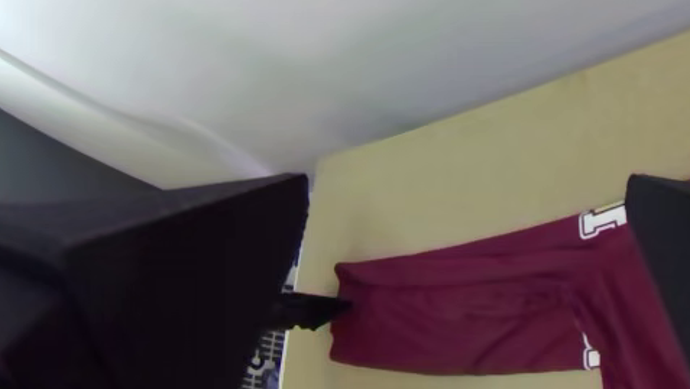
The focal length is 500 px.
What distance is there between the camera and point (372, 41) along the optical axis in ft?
2.285

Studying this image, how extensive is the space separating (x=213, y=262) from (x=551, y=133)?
53.6cm

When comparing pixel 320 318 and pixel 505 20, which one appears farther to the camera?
pixel 320 318

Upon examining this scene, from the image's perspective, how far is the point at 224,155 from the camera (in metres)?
1.310

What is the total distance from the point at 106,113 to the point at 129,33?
1.569 ft

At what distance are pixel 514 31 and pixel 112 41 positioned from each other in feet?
2.373

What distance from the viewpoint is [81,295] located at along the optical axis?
0.183ft

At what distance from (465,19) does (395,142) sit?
26.2 cm

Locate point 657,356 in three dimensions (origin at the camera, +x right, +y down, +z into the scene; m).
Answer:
(0.259, 0.164, 0.367)

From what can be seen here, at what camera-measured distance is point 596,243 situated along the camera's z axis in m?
0.442

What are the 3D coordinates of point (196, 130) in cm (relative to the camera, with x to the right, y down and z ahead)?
(-37.0, -13.6, 118.6)

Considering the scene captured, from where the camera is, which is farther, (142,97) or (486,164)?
(142,97)

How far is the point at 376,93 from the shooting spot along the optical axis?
33.28 inches

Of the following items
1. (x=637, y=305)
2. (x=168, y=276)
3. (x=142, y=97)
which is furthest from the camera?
(x=142, y=97)

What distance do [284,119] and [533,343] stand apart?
0.698 meters

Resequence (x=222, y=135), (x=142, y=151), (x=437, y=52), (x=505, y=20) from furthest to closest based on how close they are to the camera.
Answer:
(x=142, y=151) > (x=222, y=135) > (x=437, y=52) > (x=505, y=20)

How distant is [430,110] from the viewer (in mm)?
871

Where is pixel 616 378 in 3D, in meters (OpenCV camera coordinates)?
(0.233, 0.188, 0.395)

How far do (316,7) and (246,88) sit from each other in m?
0.322

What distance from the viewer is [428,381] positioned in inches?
23.90

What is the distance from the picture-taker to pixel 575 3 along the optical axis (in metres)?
0.526

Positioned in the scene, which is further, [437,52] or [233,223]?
[437,52]

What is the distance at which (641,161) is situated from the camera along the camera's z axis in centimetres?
43.1
